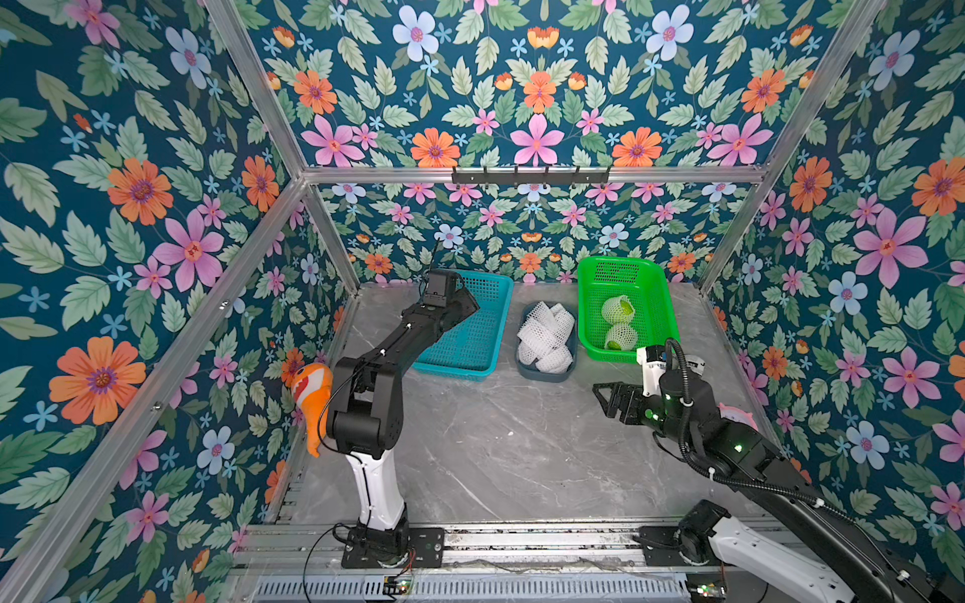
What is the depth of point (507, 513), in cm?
80.0
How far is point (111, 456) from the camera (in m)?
0.487
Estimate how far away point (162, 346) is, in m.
0.598
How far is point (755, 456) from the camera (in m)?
0.497
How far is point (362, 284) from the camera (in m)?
1.247
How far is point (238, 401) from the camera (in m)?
0.769
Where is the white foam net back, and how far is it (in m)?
(544, 335), 1.035 m
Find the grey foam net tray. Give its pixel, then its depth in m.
(571, 343), 1.054 m
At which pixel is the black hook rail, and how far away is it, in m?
(486, 177), 0.932 m
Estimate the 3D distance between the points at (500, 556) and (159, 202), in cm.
87.4
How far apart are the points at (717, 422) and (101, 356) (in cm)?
88.3
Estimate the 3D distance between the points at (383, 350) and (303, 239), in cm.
61.6
